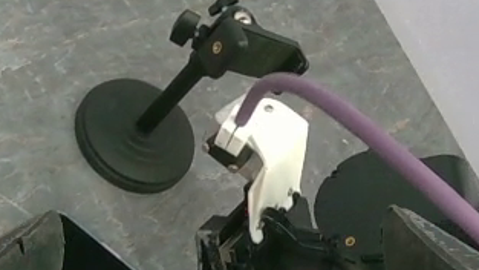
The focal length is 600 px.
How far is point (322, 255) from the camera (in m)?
0.326
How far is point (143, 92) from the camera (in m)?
0.555
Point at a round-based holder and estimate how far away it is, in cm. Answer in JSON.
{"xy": [144, 163], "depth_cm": 51.6}
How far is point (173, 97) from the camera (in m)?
0.487
